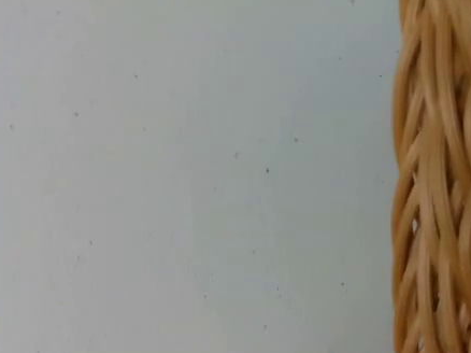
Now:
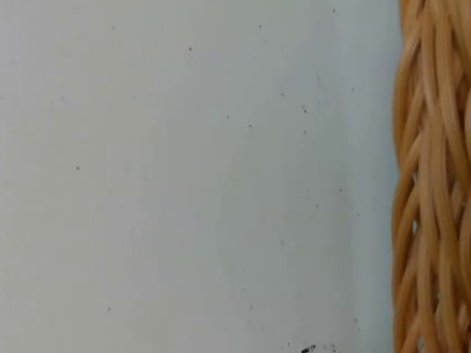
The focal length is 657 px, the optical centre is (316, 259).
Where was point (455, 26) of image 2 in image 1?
moved
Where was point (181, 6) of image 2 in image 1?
[197, 318]
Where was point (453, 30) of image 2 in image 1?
moved
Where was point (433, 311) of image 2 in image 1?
moved
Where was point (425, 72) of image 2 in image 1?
moved
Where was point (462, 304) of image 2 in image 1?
moved
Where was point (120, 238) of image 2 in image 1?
out of view
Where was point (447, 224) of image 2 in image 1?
moved
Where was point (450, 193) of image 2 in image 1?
moved
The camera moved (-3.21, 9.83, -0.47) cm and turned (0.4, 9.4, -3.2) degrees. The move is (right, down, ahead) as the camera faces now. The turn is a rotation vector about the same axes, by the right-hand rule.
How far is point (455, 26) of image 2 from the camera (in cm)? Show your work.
Match in image 1: it moved, so can't triangulate
Estimated depth: about 13.0 cm
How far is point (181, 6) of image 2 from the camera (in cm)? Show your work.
Match in image 1: (197, 318)
Lens distortion: small
With the camera's turn undone = (197, 318) rotated by (-0.4, -9.4, 3.2) degrees = (78, 315)
Disparity in y = 315 - 6 = 309 px
Pixels from centre = 315 - 259 = 56 px
Depth = (focal length * move down - pixels from centre * move ahead) / disparity = (657 * 9.83 - 56 * (-0.47)) / 309 = (6458.31 - (-26.32)) / 309 = 6484.63 / 309 = 21.0 cm
